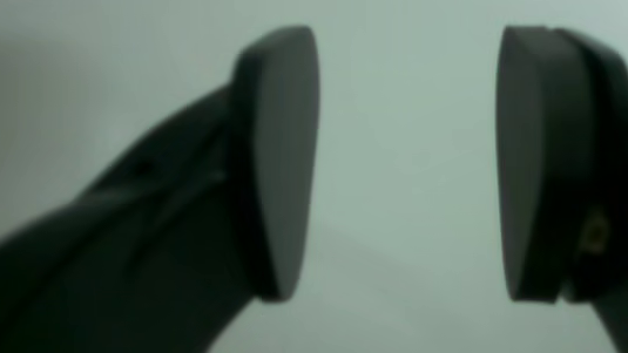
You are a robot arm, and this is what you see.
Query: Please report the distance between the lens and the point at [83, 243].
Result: I'd say 7.3 centimetres.
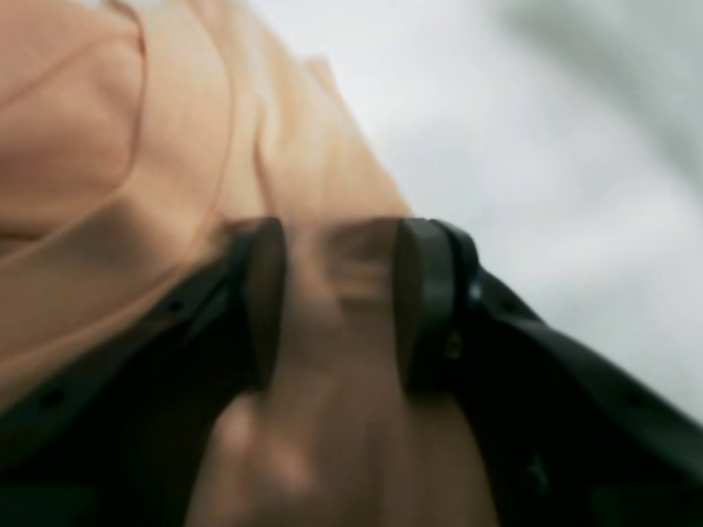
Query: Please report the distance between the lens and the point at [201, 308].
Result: I'd say 8.1 centimetres.
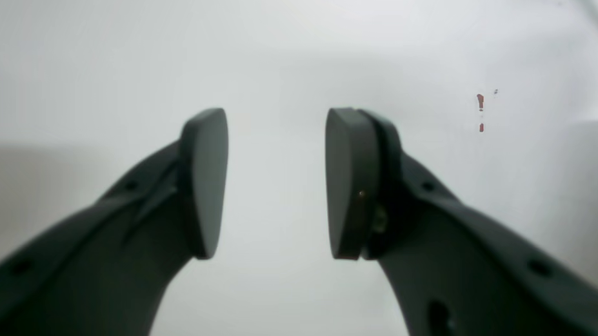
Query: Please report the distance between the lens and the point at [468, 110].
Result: I'd say 21.6 centimetres.
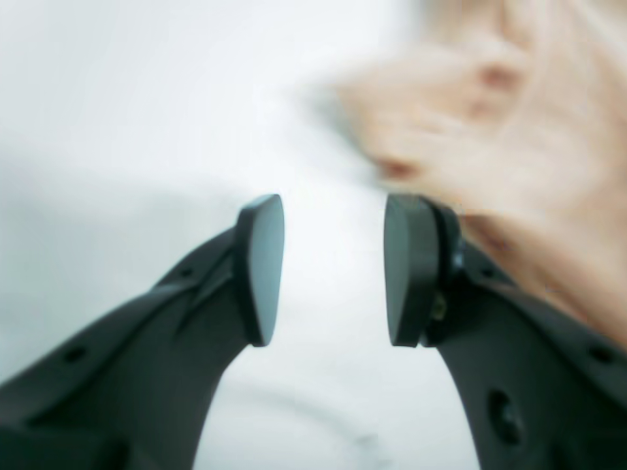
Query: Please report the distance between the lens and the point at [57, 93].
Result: I'd say 24.9 centimetres.
